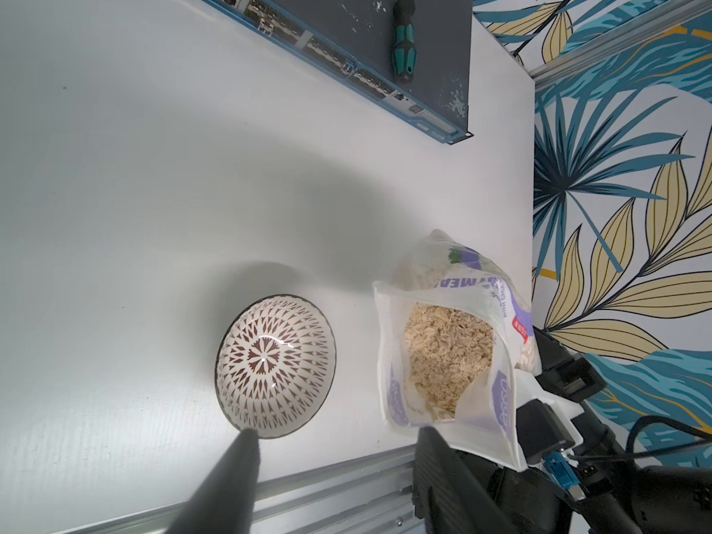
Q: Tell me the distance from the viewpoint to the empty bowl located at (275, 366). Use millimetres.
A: 311 mm
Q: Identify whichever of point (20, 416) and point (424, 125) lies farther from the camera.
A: point (424, 125)
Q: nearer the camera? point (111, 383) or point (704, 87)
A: point (111, 383)
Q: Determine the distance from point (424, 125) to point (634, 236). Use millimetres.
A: 469 mm
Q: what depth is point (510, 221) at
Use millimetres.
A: 661 mm
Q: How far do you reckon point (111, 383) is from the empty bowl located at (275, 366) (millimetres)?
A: 135 mm
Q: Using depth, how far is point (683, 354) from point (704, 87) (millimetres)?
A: 434 mm
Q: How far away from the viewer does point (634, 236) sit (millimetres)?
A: 626 mm
